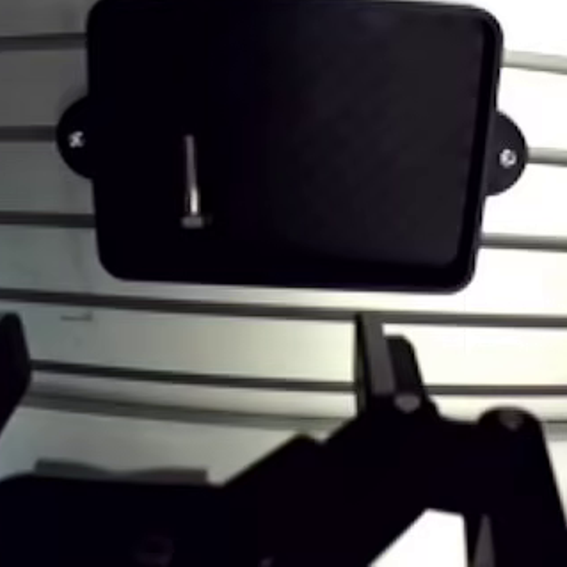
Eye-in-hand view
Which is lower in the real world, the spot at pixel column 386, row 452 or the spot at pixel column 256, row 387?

The spot at pixel column 256, row 387

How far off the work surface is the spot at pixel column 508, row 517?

26.8 centimetres

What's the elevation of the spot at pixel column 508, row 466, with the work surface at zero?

25.6 centimetres

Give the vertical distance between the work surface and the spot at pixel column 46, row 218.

0.0 centimetres

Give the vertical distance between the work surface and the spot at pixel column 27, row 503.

27.3 centimetres

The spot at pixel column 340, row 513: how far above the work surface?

26.5 centimetres

